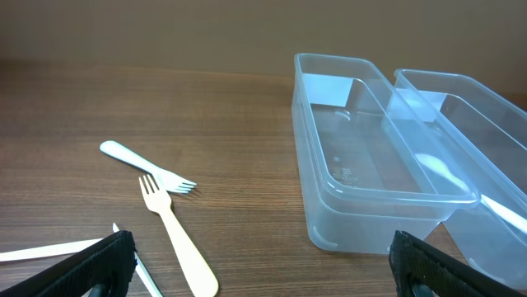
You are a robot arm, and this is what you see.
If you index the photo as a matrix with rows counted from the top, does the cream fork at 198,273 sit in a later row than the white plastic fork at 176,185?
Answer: yes
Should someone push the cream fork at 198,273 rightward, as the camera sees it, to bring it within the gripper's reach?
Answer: yes
